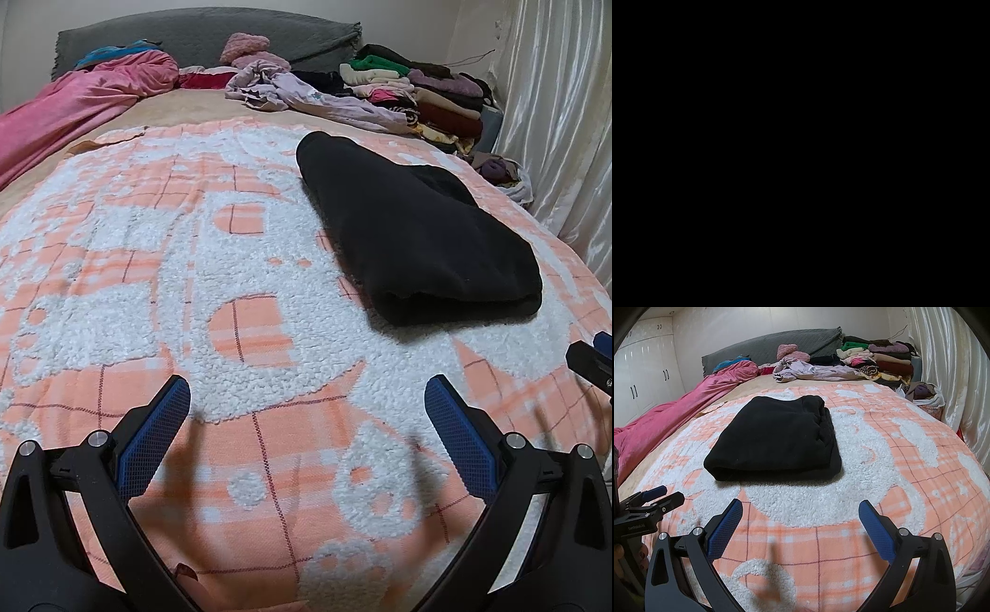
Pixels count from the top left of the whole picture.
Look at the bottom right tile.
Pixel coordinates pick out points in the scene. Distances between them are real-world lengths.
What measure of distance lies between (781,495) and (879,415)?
31.4 cm

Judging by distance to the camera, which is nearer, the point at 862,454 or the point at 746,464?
the point at 746,464

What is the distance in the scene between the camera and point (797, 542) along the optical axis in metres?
0.13

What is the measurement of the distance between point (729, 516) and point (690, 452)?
327mm

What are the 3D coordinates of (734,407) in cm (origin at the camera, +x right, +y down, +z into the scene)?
(-27.8, -22.4, 52.5)

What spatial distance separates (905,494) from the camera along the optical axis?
14.9cm

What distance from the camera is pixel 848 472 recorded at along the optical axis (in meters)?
0.19

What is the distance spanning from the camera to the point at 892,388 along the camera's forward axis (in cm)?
121.8

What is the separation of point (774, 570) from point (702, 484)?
18.6cm

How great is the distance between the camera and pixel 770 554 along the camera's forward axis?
124mm

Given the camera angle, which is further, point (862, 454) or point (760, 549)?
point (862, 454)

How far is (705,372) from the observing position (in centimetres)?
159.7

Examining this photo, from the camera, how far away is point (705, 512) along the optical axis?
16.1 cm

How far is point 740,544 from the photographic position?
0.435 ft

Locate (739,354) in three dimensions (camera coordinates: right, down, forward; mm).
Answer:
(-902, -1558, 1515)

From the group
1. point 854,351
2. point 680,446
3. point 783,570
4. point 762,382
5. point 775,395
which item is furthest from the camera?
point 854,351

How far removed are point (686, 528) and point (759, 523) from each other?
121 millimetres
